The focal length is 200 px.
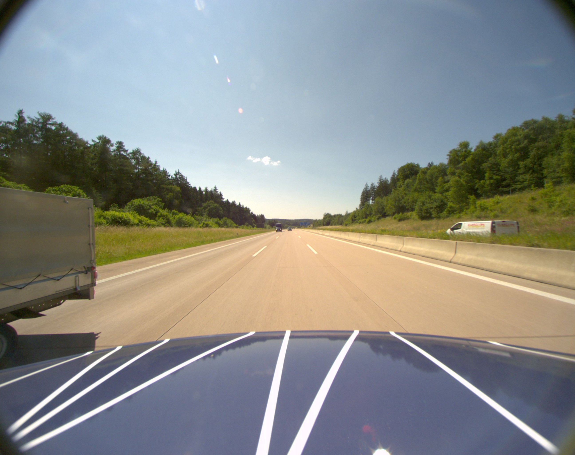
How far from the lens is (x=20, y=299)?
2.42 metres

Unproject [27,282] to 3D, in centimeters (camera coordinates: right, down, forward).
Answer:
(-322, 65, 249)

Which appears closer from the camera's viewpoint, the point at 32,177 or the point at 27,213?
the point at 27,213

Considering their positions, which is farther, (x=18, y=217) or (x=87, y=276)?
(x=87, y=276)

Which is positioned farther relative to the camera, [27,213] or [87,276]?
[87,276]

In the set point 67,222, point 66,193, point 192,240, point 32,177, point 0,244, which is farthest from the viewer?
point 32,177

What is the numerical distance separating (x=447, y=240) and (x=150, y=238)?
23107 millimetres

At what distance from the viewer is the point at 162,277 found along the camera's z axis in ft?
23.8

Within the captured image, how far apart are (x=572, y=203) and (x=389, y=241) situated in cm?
3223

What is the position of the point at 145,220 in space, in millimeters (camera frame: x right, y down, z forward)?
(-19676, -1263, 27741)

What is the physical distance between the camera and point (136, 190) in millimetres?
61689

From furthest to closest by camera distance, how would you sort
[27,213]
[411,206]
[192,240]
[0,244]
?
[411,206] > [192,240] > [27,213] > [0,244]

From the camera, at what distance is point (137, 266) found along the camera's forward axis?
378 inches

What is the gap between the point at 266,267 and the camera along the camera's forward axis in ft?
27.7

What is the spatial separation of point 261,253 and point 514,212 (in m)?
41.0

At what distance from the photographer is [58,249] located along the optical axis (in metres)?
2.84

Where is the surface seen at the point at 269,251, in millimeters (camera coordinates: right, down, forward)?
(-1334, 1493, 14146)

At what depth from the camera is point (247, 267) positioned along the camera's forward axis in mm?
8517

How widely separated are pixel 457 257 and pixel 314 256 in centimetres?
605

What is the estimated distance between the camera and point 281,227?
252ft

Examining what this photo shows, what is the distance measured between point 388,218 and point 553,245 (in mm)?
74671

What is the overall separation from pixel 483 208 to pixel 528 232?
34.3 m

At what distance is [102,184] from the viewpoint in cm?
5363
